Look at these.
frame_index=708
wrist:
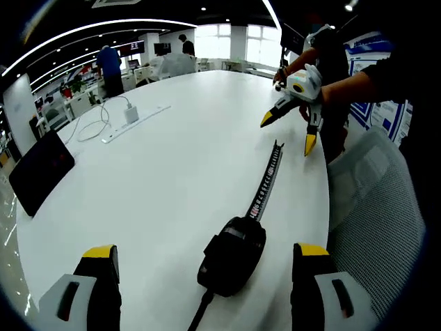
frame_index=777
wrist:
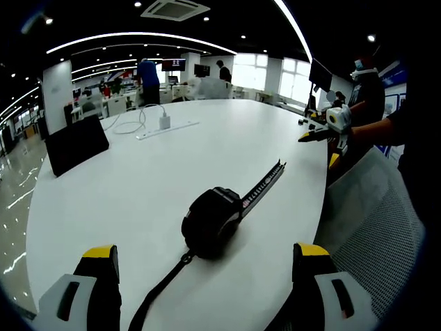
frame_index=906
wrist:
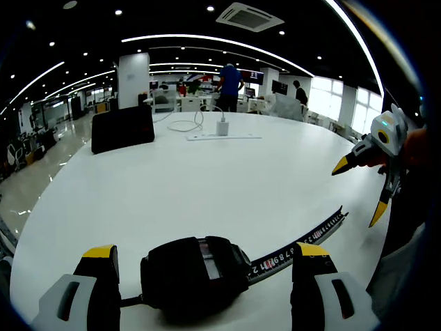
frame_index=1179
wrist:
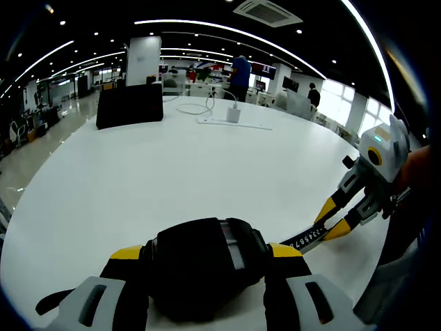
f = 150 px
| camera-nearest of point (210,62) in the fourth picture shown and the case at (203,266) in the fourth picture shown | The case at (203,266) in the fourth picture shown |
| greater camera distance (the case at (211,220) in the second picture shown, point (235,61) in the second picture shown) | Point (235,61) in the second picture shown |
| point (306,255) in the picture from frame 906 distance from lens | 71 millimeters |
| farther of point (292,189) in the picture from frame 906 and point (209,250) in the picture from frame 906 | Point (292,189) in the picture from frame 906 |
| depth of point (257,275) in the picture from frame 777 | 156 millimeters |
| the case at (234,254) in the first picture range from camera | 102 millimeters |
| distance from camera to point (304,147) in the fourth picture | 475 millimeters |
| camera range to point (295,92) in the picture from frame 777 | 4473 millimeters |
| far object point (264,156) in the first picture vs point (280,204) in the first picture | Point (264,156) in the first picture |
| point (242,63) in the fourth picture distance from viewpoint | 2316 millimeters |
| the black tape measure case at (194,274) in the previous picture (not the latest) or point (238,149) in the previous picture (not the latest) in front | The black tape measure case at (194,274) in the previous picture (not the latest) |
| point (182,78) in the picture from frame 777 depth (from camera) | 5546 millimeters |
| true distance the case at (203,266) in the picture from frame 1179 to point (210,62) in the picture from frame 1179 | 6935 millimeters |
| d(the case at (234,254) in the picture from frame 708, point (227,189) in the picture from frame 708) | 158 millimeters |
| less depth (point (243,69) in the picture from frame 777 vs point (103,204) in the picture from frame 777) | Point (103,204) in the picture from frame 777 |
